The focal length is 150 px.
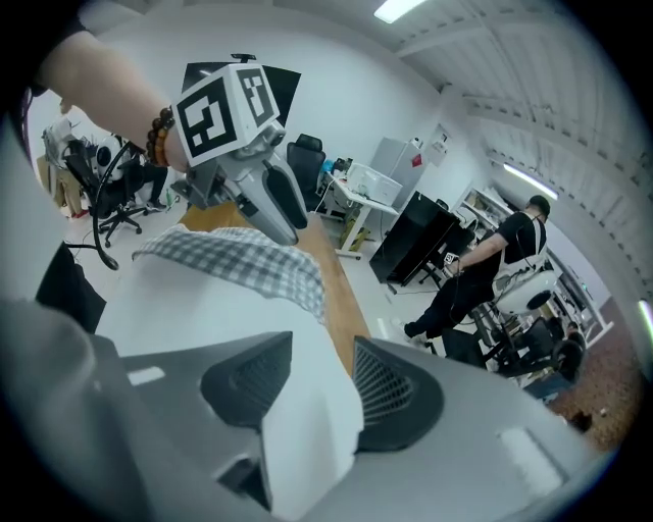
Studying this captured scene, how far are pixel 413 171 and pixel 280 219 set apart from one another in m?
2.14

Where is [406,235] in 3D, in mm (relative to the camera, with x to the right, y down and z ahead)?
(794, -201, 1418)

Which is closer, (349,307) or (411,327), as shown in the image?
(349,307)

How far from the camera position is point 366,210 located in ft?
4.79

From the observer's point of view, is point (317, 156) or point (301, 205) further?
point (317, 156)

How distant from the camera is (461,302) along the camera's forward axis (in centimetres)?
87.0

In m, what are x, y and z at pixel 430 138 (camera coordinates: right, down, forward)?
(1.529, -1.709, 1.701)

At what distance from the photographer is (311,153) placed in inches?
64.21

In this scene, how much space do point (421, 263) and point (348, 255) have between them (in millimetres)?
834

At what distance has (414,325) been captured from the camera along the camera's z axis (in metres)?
1.13

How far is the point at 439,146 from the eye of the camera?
173.4 centimetres

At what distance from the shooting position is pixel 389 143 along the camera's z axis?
1.64 m

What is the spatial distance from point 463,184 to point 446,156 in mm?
842

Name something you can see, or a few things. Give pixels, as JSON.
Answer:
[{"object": "bare white pillow", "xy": [295, 428]}]

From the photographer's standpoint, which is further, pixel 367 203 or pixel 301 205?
pixel 367 203

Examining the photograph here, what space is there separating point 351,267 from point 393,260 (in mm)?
446

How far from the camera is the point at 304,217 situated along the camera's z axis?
0.18 meters

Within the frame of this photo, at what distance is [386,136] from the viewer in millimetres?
1690
